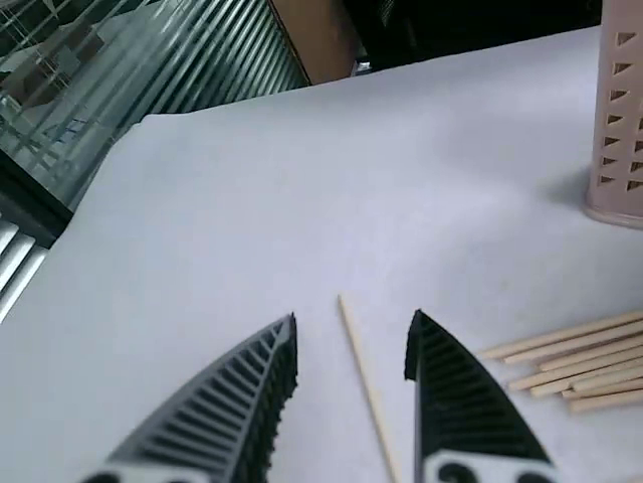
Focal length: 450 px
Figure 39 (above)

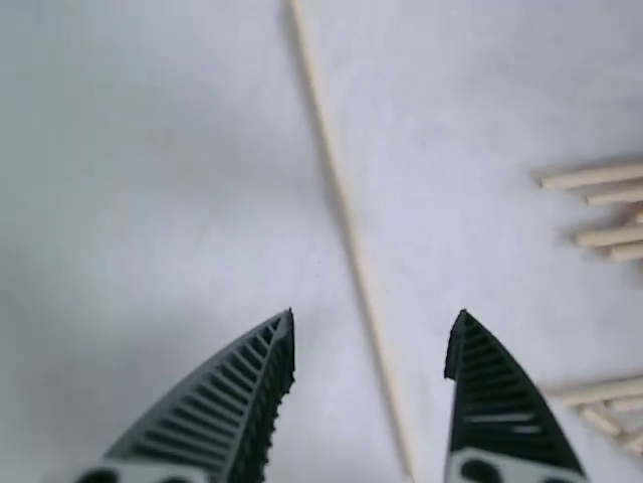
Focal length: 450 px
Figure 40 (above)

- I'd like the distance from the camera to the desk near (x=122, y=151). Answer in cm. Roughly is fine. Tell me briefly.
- 17 cm.
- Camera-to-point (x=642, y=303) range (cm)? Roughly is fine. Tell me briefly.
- Roughly 17 cm.
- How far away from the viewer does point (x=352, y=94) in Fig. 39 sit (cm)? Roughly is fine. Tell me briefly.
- 50 cm.
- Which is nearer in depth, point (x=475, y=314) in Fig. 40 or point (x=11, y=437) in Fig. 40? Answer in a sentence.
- Point (x=475, y=314) in Fig. 40 sits closer.
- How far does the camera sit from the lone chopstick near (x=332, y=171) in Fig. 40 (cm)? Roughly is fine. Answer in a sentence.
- I'd estimate 16 cm.
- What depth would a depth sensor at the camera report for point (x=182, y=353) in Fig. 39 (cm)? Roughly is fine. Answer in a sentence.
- That's 36 cm.
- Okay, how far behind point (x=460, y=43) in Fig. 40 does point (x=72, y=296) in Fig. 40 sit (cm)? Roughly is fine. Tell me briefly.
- About 3 cm further away.
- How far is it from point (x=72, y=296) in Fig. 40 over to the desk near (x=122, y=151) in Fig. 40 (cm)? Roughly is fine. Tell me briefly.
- Around 6 cm.
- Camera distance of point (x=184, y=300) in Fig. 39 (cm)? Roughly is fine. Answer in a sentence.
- I'd say 40 cm.
